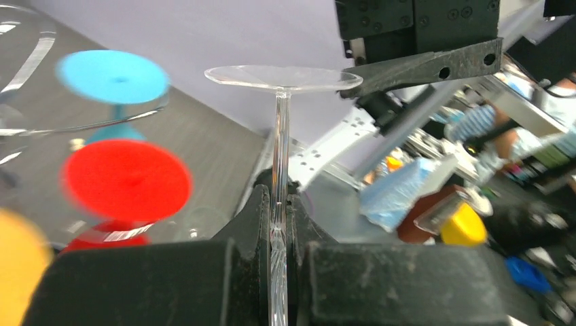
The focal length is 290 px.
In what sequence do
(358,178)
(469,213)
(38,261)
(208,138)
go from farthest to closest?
(469,213), (358,178), (208,138), (38,261)

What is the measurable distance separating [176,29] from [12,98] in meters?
0.363

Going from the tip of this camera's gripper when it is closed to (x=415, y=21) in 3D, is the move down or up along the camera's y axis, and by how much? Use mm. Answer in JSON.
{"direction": "up", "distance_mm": 111}

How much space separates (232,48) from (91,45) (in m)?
0.356

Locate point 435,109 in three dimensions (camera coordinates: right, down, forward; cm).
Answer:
(36.0, -13.2, 71.4)

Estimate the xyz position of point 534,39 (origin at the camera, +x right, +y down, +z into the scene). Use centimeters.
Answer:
(55.8, -28.2, 65.6)

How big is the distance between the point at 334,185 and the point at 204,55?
492mm

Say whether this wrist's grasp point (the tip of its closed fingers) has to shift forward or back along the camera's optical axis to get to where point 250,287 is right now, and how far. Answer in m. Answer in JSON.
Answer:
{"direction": "back", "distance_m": 0.095}

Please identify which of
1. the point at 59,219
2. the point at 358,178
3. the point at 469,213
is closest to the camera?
the point at 59,219

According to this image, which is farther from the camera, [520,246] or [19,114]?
[520,246]

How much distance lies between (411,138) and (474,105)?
1.308ft

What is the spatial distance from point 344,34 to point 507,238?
3.222 metres

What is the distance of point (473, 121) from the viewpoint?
141.0 cm

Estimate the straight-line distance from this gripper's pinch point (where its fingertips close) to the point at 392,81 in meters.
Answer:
0.092

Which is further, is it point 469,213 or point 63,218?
point 469,213

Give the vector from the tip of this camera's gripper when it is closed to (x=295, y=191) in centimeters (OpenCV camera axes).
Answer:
(1.6, 3.2, 38.0)

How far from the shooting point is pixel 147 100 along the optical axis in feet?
0.763

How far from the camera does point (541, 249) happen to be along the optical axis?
2.662m

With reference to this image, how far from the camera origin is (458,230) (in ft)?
6.185

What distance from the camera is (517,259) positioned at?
8.558 feet

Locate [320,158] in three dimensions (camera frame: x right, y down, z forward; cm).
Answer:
(5.9, -0.9, 54.1)

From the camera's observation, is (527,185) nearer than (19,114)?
No

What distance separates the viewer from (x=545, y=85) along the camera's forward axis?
66.0 cm

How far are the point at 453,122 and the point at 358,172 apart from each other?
941mm

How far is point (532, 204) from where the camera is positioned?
2623 mm

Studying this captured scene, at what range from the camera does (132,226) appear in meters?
0.168

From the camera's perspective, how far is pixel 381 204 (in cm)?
77.4
